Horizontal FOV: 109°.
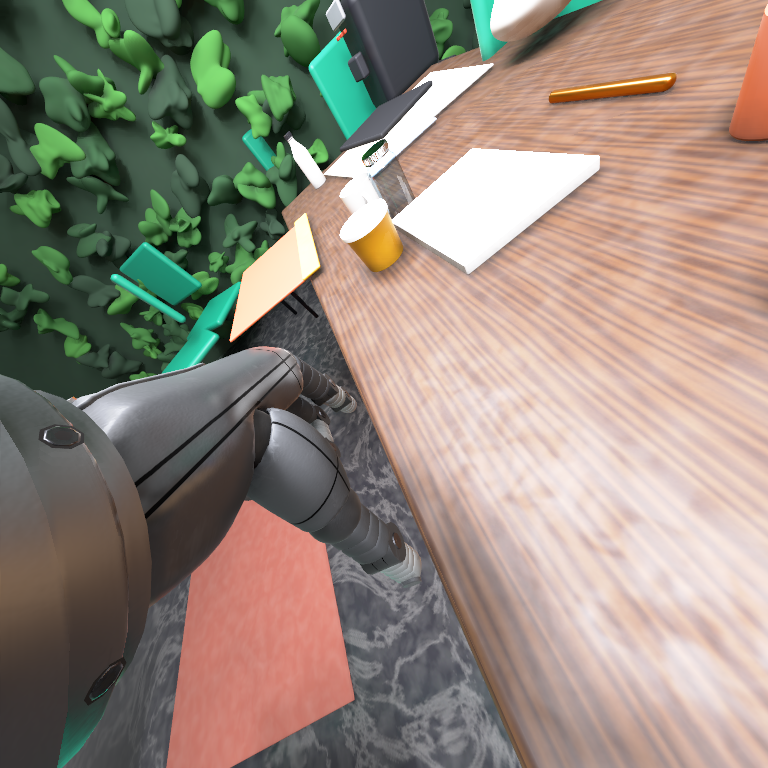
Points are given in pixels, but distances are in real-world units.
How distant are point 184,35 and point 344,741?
324.1 cm

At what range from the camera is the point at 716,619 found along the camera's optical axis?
6.18 inches

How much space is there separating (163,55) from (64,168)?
95.3 centimetres

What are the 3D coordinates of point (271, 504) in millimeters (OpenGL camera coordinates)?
(-31, -33, -74)

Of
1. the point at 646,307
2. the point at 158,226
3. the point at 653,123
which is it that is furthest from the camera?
the point at 158,226

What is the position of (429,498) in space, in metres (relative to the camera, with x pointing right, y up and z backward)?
(0.046, -0.117, -0.277)

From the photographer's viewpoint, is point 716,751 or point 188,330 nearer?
point 716,751

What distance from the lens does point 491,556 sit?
0.227m

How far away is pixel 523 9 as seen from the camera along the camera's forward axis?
606 mm

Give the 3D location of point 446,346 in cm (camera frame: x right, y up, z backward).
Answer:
(8.4, 5.0, -36.5)

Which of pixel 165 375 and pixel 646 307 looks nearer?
pixel 165 375

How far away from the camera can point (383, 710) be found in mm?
782

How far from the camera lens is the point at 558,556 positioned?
0.674 feet

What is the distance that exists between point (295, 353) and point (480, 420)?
1983 mm

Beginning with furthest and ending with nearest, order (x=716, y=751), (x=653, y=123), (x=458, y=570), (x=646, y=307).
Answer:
(x=653, y=123), (x=646, y=307), (x=458, y=570), (x=716, y=751)

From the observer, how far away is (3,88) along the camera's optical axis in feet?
4.592

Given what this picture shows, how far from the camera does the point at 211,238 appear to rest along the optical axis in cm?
225.6

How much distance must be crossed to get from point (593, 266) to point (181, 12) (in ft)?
8.966

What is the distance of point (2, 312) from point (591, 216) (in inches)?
139.36

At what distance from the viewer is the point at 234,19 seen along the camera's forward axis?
154.2 centimetres

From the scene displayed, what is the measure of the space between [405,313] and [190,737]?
1.750 metres

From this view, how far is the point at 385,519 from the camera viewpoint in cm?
106.0

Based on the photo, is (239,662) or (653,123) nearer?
(653,123)
